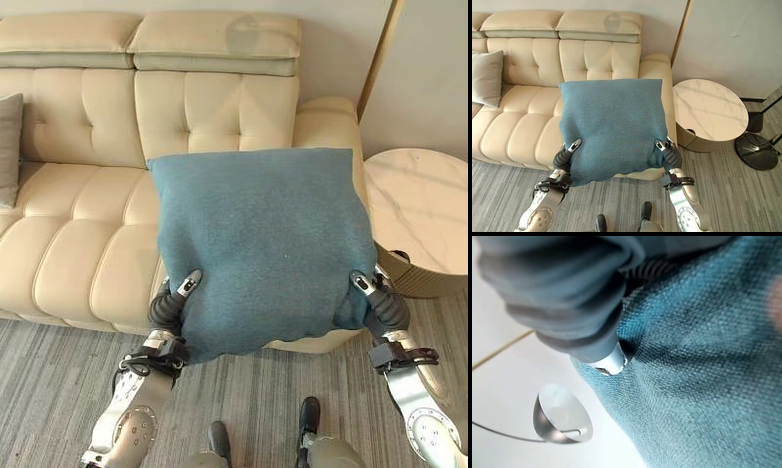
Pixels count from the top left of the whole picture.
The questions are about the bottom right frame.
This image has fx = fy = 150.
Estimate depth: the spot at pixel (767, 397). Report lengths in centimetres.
7.8 centimetres.
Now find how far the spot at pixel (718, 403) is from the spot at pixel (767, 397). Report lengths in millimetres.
23 millimetres.
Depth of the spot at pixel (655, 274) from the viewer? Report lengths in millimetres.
79 millimetres.
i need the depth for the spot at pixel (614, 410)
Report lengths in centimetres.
15.5 centimetres.
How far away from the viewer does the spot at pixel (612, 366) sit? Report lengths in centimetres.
9.8 centimetres.
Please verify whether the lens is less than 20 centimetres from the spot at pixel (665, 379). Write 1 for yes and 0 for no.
1
